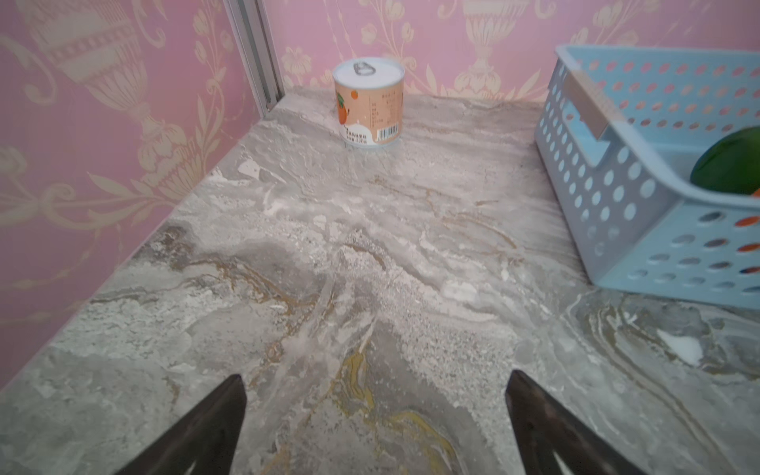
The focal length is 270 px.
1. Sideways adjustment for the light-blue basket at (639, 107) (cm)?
27 cm right
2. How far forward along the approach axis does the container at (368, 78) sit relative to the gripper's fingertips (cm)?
25 cm
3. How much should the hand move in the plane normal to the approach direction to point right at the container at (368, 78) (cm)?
1 cm left / 10 cm up
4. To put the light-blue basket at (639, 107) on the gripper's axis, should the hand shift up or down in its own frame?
up
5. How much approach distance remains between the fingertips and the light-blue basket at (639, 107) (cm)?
23 cm
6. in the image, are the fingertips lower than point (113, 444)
no
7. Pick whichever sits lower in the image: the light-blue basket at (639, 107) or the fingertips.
the fingertips
